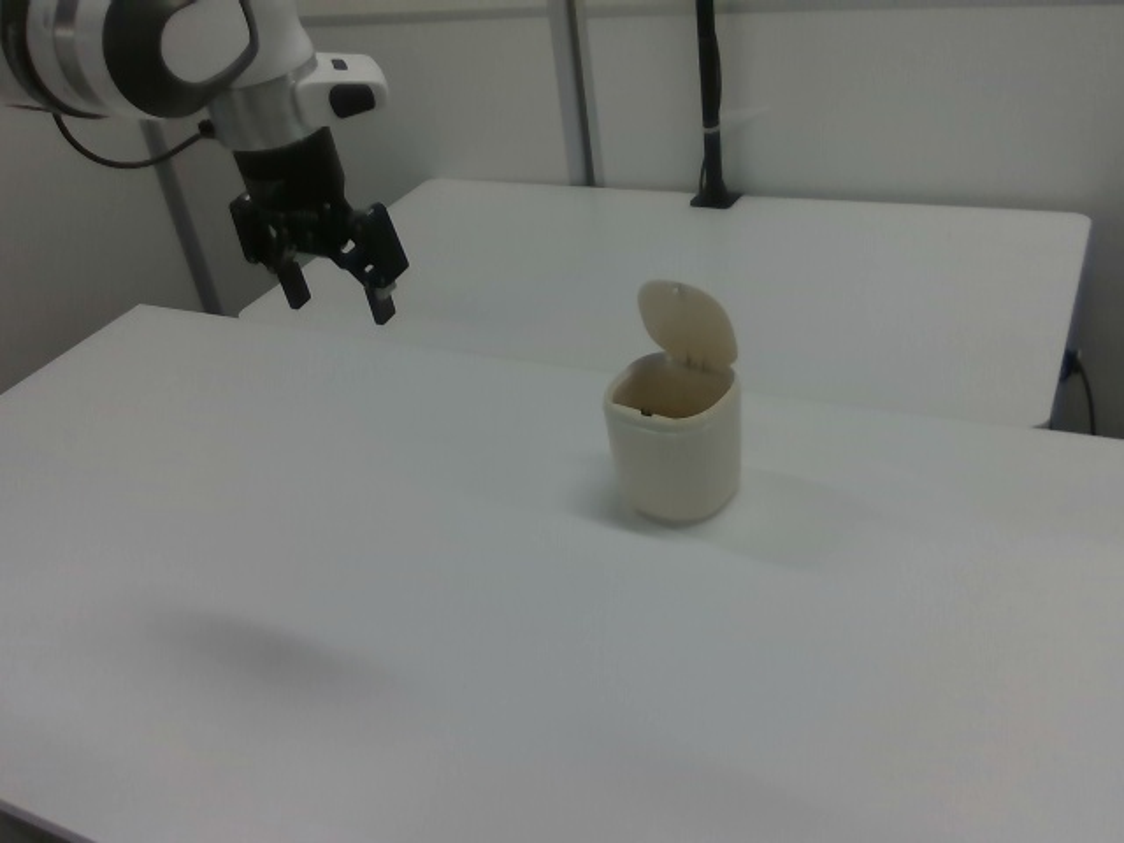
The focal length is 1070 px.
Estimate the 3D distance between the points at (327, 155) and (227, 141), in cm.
7.3
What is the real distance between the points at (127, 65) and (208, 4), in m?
0.06
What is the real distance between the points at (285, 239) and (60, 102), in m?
0.20
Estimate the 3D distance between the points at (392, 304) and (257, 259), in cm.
12.5
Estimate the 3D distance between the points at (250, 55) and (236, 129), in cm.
6.9
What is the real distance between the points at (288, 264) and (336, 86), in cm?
18.9
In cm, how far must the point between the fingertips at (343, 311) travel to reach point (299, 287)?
4.7
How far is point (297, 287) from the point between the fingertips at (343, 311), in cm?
4.7
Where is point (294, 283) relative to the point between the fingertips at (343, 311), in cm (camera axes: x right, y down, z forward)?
-4.3, -2.5, 0.4
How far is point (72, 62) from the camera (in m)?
0.65
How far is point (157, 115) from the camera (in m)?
0.67
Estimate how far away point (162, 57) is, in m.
0.65
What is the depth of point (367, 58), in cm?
80.9
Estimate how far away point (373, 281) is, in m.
0.85
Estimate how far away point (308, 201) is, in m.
0.81
